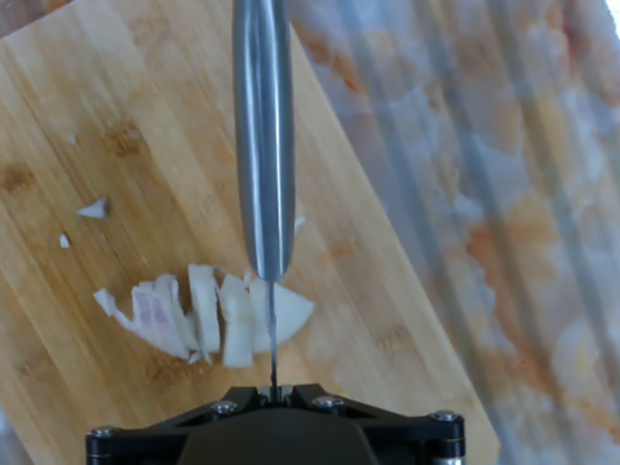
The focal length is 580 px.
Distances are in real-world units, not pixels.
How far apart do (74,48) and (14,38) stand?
30 mm

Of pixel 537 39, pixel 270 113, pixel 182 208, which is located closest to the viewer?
pixel 270 113

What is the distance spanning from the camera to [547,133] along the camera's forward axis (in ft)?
1.140

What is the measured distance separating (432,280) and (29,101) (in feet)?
0.801

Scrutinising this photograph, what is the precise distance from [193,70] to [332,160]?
0.088m

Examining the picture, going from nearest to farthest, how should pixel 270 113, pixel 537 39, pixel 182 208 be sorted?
1. pixel 270 113
2. pixel 182 208
3. pixel 537 39

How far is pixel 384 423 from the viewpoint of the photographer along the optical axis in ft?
0.425

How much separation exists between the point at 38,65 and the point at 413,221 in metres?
0.222

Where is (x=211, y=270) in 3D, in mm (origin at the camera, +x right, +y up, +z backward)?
(-53, -21, -312)

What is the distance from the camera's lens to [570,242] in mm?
355

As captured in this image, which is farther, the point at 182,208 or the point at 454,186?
the point at 454,186

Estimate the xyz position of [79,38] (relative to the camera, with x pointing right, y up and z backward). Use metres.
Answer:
(-0.120, 0.101, -0.300)

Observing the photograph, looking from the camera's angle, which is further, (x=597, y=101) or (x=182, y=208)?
(x=597, y=101)

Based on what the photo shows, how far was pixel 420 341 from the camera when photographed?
33.4 cm

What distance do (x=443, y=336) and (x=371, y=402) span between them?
5.6 centimetres

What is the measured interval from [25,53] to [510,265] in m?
0.294

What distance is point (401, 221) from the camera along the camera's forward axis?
34.3 cm

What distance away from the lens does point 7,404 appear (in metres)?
0.313

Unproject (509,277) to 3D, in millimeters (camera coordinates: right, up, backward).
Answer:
(118, -27, -353)

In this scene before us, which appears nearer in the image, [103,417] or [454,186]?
[103,417]

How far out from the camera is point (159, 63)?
0.305m

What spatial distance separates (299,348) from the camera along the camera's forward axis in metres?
0.326

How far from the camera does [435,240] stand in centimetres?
34.7
